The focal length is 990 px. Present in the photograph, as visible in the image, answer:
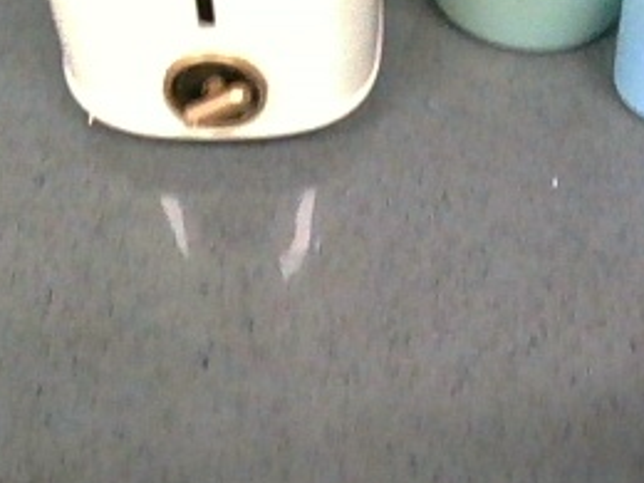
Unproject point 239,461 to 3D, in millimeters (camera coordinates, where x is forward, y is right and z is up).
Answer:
(337, -28, -75)

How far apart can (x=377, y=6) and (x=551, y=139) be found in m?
0.096

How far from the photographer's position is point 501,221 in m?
0.403

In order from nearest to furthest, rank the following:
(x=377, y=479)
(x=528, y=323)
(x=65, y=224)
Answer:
(x=377, y=479)
(x=528, y=323)
(x=65, y=224)

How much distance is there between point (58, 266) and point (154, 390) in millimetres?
68

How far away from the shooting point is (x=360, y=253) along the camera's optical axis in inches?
15.43

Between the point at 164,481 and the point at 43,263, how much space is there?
0.343 ft

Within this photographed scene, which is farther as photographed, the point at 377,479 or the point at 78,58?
the point at 78,58

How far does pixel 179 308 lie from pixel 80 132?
0.331 ft

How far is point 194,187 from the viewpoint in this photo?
0.413m

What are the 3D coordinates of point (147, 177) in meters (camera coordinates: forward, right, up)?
(0.416, -0.069, 0.025)

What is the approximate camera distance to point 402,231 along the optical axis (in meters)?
0.399

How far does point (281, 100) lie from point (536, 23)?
0.130 m

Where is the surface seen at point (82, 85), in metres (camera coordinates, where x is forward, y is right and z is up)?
(0.402, -0.090, 0.059)

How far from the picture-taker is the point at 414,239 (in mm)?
397

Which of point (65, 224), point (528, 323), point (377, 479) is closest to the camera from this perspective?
point (377, 479)

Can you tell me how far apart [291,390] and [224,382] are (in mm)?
24

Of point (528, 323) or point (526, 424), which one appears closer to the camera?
point (526, 424)

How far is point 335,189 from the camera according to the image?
1.355ft

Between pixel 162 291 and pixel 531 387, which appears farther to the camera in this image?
pixel 162 291

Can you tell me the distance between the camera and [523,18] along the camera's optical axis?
0.441 m

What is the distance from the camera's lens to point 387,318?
373 millimetres

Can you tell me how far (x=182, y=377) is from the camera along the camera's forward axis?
0.357 meters
